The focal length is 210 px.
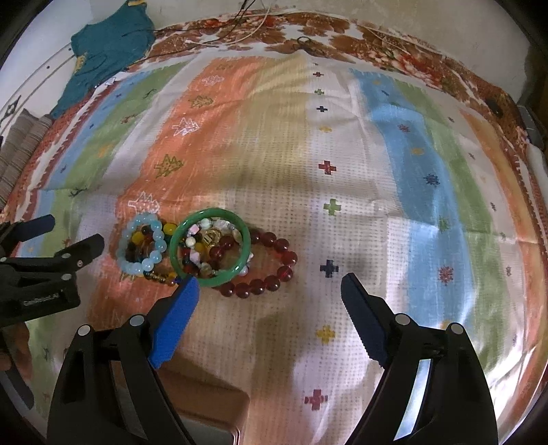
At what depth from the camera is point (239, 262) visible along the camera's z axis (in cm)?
16.1

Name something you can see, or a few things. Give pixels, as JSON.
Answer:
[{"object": "dark red bead bracelet", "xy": [270, 265]}, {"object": "green bangle", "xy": [210, 245]}, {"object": "pale blue bead bracelet", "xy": [145, 249]}, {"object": "metal tin", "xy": [212, 434]}]

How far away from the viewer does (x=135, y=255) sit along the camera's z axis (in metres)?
0.177

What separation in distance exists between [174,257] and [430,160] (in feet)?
1.111

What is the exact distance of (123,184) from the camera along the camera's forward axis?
8.32 inches

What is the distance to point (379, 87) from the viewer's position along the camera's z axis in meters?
0.319

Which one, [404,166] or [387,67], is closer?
[404,166]

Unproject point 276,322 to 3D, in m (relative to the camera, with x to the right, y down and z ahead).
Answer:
(0.002, 0.079, 0.156)

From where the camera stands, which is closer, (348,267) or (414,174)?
(348,267)

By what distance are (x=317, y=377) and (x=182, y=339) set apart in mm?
115

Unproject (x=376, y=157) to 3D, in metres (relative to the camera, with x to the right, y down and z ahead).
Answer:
(0.125, -0.081, 0.226)

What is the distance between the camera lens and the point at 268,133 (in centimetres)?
24.1

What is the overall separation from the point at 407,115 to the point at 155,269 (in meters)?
0.431

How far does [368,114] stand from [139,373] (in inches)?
14.31

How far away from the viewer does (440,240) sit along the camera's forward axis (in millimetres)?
180

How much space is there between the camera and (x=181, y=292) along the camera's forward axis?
90 mm

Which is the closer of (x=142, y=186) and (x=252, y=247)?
(x=252, y=247)

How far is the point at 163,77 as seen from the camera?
0.333 m
